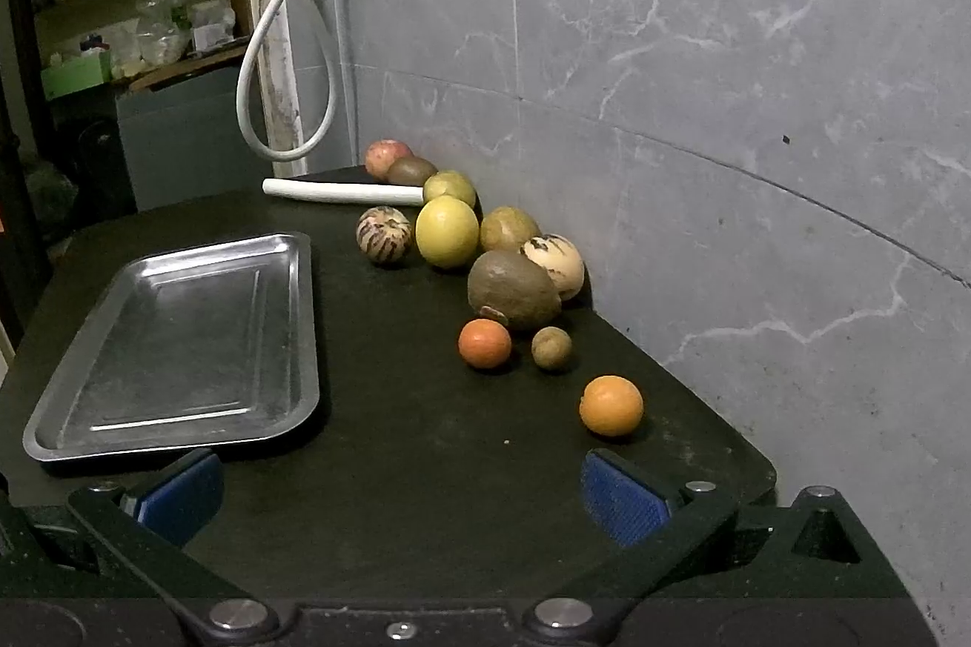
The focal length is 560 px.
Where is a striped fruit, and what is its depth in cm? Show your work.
Location: (383, 234)
Opposite edges: (383, 206), (383, 265)
Apparent span = 265 - 206 = 59 px
Actual span: about 5.2 cm
Distance = focal length * actual span / apparent span = 560 * 5.2 / 59 = 49.4 cm
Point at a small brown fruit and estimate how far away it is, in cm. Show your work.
Location: (550, 347)
Opposite edges: (552, 326), (552, 373)
Apparent span = 373 - 326 = 47 px
Actual span: about 2.9 cm
Distance = focal length * actual span / apparent span = 560 * 2.9 / 47 = 34.6 cm
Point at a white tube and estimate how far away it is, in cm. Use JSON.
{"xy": [341, 192], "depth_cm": 63.4}
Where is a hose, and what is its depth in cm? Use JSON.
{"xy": [326, 80], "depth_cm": 94.0}
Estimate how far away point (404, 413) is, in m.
0.330
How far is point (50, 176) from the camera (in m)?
1.546
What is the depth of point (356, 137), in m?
0.971
